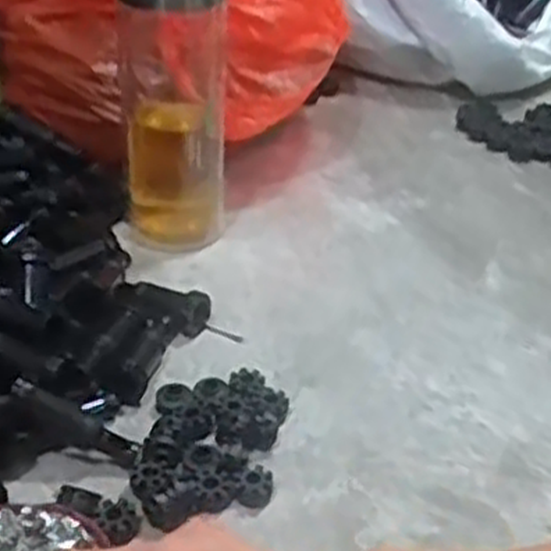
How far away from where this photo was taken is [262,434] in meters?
0.456

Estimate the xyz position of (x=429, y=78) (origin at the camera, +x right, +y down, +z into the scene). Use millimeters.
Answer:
(131, -168, 807)

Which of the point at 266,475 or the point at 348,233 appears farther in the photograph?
the point at 348,233

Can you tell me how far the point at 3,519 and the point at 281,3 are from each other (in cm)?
39.1

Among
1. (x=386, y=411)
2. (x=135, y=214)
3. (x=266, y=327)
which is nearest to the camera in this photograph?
(x=386, y=411)

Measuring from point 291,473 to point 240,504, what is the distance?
1.33 inches

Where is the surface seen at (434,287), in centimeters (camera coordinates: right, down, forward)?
(10.0, 0.7, 58.6)

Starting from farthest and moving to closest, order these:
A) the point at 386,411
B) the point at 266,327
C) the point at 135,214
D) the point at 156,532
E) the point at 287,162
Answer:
the point at 287,162 > the point at 135,214 > the point at 266,327 > the point at 386,411 > the point at 156,532

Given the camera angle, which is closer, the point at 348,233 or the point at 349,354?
the point at 349,354

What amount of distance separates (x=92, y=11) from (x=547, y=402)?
410 mm

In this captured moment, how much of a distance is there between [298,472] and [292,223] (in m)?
0.239

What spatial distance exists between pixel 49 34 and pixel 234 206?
0.185 m

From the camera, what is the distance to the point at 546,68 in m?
0.832

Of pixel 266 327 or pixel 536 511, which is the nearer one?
pixel 536 511

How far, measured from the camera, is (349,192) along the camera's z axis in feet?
2.254

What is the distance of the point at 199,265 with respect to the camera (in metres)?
0.599

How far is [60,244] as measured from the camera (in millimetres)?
593

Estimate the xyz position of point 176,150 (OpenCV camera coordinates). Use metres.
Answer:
(-0.062, -0.078, 0.596)

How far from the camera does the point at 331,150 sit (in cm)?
73.1

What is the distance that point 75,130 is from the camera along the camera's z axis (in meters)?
0.667

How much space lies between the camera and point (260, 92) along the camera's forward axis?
25.46 inches

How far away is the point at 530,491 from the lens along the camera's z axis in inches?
17.68

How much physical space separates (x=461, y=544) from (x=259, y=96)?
0.346 m
